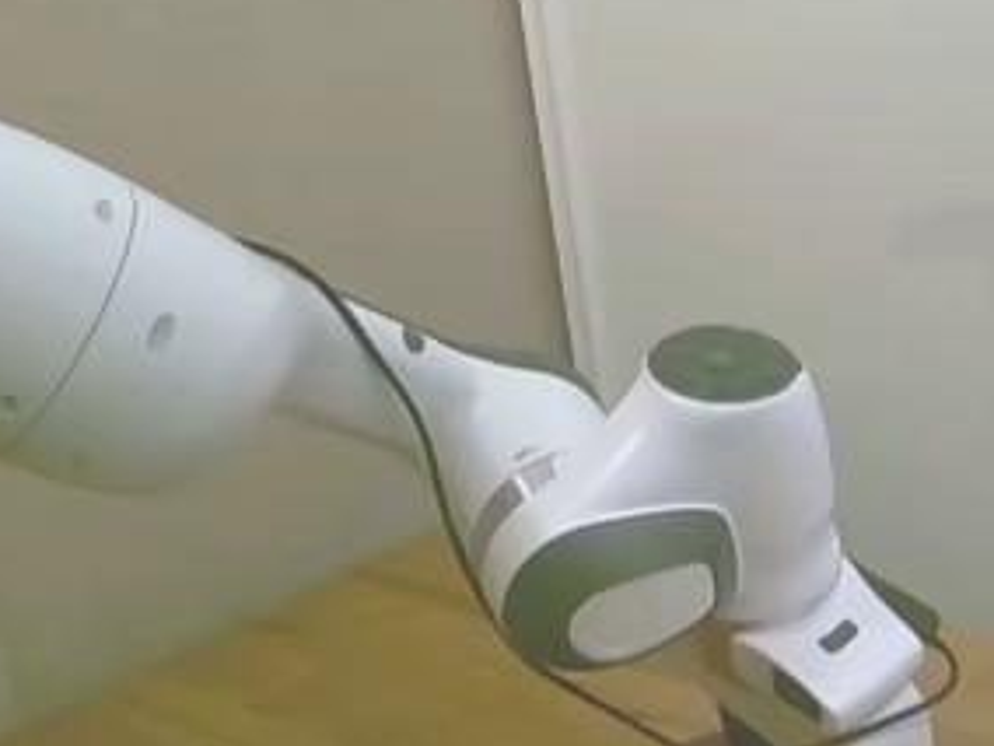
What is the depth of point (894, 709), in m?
0.67
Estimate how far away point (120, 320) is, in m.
0.45
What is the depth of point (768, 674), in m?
0.67
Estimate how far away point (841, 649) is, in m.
0.67
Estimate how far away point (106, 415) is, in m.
0.46
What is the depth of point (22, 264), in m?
0.43
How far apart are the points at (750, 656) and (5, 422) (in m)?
0.36
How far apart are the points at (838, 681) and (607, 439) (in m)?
0.17
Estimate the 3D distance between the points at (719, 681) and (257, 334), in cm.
37.7
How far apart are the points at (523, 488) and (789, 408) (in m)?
0.12
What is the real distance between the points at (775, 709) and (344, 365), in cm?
29.2
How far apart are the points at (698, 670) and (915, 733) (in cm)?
15.0
